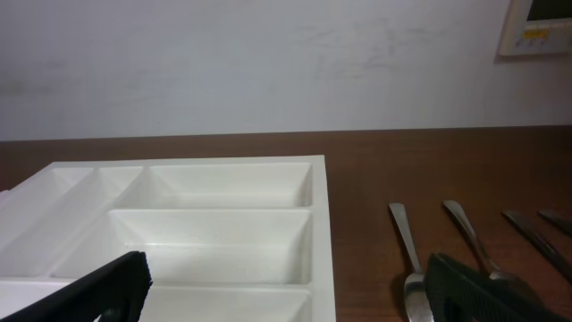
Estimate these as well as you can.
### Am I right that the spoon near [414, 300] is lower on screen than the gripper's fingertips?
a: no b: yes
b

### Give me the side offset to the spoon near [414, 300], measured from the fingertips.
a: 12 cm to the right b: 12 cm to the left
a

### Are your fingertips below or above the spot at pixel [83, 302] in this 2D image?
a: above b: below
a

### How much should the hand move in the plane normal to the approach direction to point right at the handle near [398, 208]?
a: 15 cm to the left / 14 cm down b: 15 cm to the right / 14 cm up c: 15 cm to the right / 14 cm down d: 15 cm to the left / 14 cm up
c

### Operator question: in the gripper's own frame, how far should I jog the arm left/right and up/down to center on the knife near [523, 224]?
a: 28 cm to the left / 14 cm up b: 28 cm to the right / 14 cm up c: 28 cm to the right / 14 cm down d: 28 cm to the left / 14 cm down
c

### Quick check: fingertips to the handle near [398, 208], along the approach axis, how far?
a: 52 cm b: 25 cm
b

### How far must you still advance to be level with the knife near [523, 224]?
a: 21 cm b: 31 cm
a

